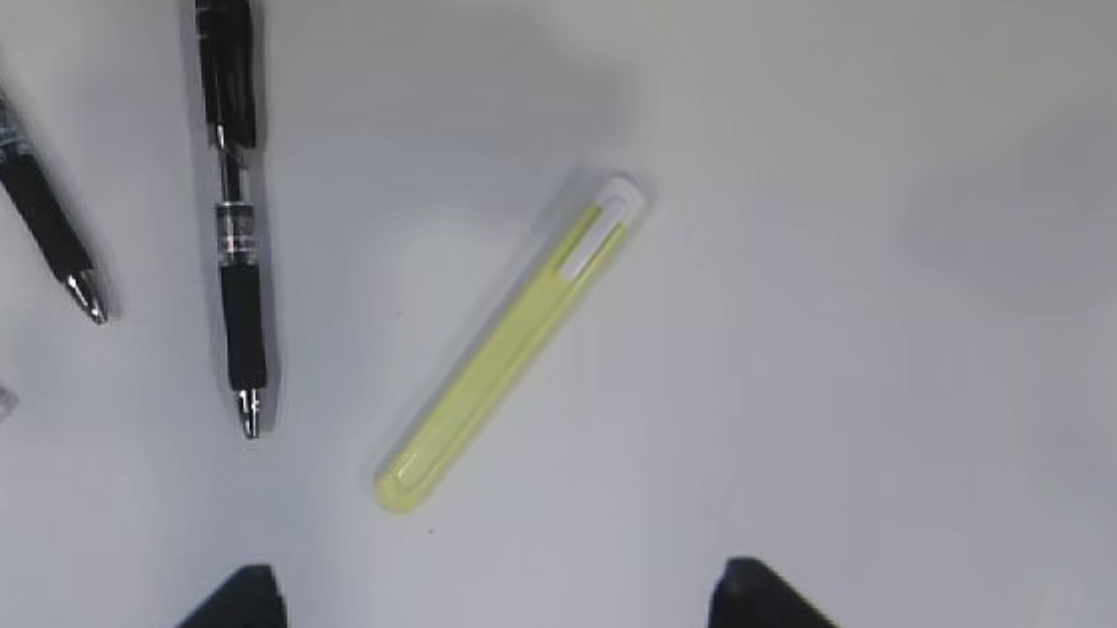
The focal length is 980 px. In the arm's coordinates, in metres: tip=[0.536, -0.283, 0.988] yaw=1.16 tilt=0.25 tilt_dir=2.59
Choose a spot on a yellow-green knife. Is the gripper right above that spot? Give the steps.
Yellow-green knife: pixel (511, 341)
Going straight down, the gripper lands at: (460, 357)
Offset right in the picture ≈ 0.016 m
Offset up in the picture ≈ 0.006 m
Picture right, in the arm's axes = (cos(yaw), sin(yaw)) = (cos(1.16), sin(1.16)) = (0.399, 0.917)
Picture up, in the arm's axes = (-sin(yaw), cos(yaw)) = (-0.917, 0.399)
Move = offset right * picture right + offset up * picture up = 0.016 * (0.399, 0.917) + 0.006 * (-0.917, 0.399) = (0.001, 0.017) m
Target = tip + move = (0.536, -0.283) + (0.001, 0.017) = (0.537, -0.266) m
Distance to move = sqrt(0.001^2 + 0.017^2) = 0.017 m
Lined up (within 0.02 m)? 0.017 < 0.02, so yes
